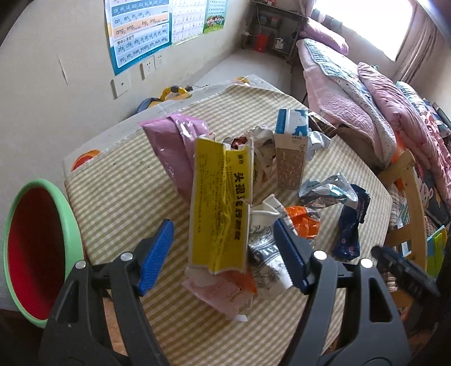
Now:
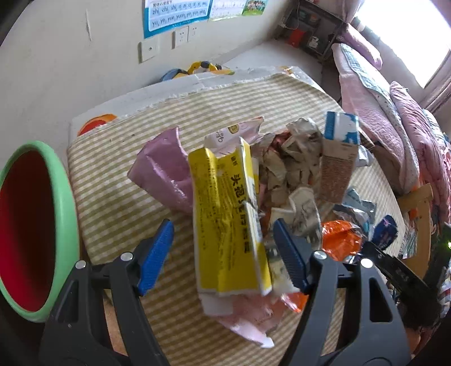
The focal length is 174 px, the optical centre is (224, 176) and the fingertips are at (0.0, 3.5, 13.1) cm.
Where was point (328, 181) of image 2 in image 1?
[284, 171]
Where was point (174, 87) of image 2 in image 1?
[142, 118]
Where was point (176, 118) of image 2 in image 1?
[145, 145]
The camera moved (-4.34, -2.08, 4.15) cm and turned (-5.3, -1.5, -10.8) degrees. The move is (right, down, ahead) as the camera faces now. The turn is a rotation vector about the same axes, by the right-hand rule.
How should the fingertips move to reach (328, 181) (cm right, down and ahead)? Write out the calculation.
Same point in image 1: (284, 171)
Lens distortion: too large to triangulate
Depth ≈ 17.2 cm
Right of the camera ≈ 11.9 cm
Down from the camera ≈ 0.6 cm
Offset = (right, down, depth) − fingertips = (11.9, 0.6, 17.2) − (0.0, 3.5, 13.1) = (11.9, -2.9, 4.1) cm
If I closed now, would that point be between the fingertips? no
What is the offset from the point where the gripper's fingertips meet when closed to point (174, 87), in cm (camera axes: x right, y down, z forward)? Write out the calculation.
Same point in image 1: (142, 118)
Lens distortion: too large to triangulate
Depth ≈ 23.9 cm
Right of the camera ≈ -7.9 cm
Down from the camera ≈ -14.1 cm
Offset = (right, down, depth) − fingertips = (-7.9, -14.1, 23.9) − (0.0, 3.5, 13.1) = (-7.9, -17.6, 10.8) cm
If I closed now, would that point be between the fingertips? no
